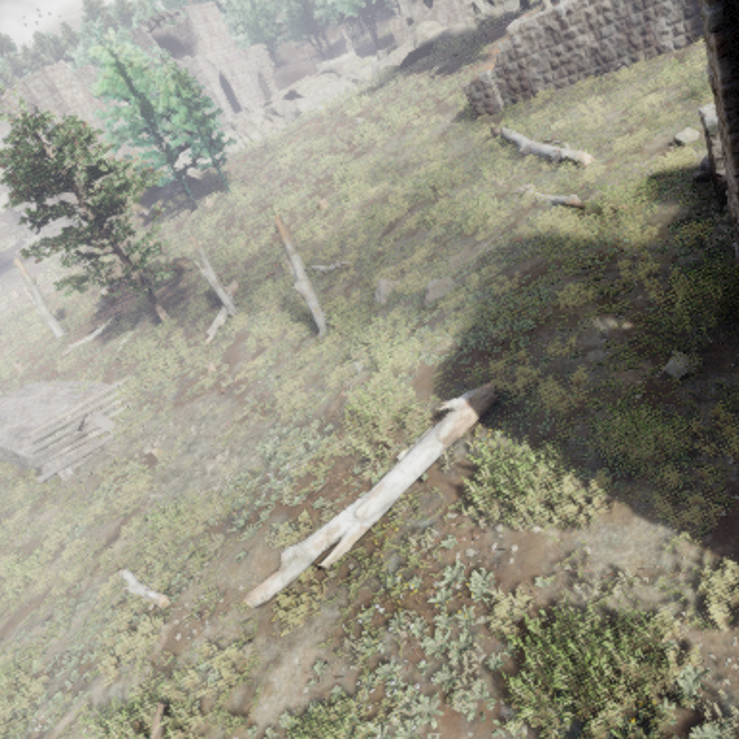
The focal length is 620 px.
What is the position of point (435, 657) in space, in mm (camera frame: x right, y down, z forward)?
(939, 3882, 8497)

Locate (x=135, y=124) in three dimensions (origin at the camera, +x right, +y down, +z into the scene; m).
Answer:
(-13.61, -14.58, 37.13)

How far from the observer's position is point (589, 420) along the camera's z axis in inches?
396

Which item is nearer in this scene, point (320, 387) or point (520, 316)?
point (520, 316)

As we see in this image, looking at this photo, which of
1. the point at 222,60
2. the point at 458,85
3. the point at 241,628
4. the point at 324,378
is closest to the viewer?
the point at 241,628

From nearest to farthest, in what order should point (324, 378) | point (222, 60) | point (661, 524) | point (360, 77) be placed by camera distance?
point (661, 524)
point (324, 378)
point (360, 77)
point (222, 60)

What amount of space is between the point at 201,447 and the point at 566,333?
35.5ft

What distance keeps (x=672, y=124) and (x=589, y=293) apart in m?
8.50

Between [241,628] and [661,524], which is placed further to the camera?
[241,628]

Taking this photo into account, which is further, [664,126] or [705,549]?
[664,126]

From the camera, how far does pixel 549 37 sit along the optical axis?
22403mm

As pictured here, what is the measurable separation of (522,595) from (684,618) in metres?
2.07

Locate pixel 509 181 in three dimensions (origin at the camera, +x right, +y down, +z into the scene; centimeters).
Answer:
(474, -635, 2009)

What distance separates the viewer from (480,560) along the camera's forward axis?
930 cm

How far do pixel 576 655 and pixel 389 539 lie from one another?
154 inches

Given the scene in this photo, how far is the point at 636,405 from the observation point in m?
9.87

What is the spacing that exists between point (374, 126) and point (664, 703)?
31053 millimetres

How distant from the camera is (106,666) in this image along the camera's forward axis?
11967mm

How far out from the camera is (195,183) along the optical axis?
46054 mm

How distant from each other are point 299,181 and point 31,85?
76.4 feet

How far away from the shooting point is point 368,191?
85.6ft

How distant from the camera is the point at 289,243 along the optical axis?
17653mm

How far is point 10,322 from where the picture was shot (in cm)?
4282
